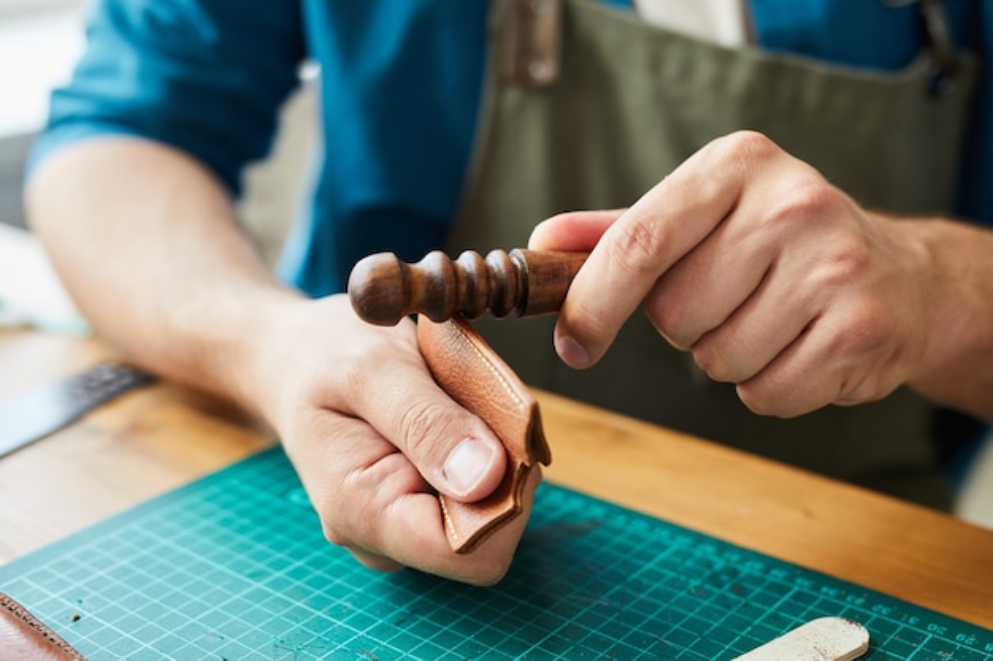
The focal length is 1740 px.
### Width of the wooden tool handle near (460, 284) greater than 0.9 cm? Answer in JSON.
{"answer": true}

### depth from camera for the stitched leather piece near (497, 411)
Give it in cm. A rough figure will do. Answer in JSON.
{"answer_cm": 62}

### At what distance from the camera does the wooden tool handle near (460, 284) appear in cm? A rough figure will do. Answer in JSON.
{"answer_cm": 61}

